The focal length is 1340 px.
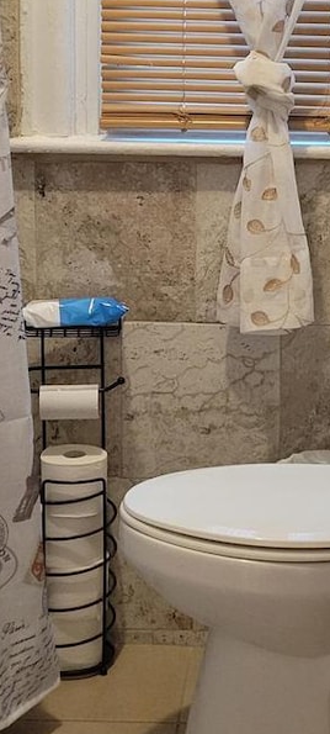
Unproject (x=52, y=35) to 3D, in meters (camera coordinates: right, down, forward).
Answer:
(-0.21, -0.62, 2.50)

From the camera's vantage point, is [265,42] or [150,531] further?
[265,42]

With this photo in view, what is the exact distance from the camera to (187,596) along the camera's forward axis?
2.01 m

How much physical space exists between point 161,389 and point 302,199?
1.50 feet

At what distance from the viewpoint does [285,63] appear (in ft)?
7.91

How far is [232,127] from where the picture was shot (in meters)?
2.53

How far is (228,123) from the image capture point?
2.52 m

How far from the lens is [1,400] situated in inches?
83.4

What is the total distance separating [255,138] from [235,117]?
13 centimetres

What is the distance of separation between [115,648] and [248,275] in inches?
31.4

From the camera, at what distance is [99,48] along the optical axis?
254 cm

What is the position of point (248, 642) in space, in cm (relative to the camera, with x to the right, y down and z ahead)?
(13, 41, 206)

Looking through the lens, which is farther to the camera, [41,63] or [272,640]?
[41,63]

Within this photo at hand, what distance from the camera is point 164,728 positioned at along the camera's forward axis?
238 centimetres

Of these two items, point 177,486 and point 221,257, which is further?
point 221,257

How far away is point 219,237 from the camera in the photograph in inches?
100

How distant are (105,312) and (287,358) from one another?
1.19 feet

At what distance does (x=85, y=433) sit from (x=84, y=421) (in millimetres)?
41

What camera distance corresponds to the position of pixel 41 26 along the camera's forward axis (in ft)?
8.21

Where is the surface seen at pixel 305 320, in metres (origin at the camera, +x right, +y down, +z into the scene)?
(0.26, -0.09, 2.43)

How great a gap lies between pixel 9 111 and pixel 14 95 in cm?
4
